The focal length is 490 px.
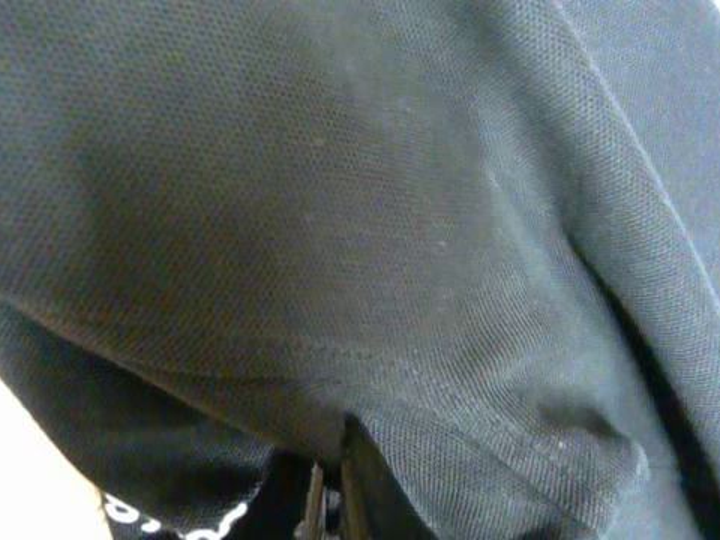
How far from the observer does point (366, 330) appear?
8.2 centimetres

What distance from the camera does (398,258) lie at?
0.083m

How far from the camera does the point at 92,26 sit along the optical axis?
5.8 cm

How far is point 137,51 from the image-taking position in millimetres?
60

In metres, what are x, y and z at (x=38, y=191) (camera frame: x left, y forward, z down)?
(0.041, 0.058, -0.010)

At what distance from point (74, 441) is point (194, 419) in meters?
0.021

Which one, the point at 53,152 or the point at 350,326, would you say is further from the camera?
the point at 350,326

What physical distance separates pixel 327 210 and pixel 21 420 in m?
0.077

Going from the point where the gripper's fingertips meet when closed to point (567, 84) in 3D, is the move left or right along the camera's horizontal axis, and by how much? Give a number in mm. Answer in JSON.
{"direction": "right", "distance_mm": 42}

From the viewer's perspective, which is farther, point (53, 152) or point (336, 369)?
point (336, 369)

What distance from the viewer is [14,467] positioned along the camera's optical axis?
0.096 m

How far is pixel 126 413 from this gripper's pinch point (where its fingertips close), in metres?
0.038

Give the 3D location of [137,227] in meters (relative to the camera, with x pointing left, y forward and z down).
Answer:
(0.030, 0.064, -0.006)

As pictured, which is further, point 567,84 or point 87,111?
point 567,84

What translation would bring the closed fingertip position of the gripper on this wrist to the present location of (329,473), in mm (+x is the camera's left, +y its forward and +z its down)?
(-1, -10, 1)

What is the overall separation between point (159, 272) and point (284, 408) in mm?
31

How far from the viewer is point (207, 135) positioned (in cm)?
6.5

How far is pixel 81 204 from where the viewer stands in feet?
0.199

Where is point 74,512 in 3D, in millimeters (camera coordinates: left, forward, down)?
(62, 101, 52)

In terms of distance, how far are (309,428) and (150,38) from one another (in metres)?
0.064

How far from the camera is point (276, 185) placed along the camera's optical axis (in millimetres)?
71

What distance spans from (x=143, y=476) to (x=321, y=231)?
5.5 centimetres

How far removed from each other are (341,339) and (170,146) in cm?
3.9

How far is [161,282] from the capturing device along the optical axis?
67 millimetres
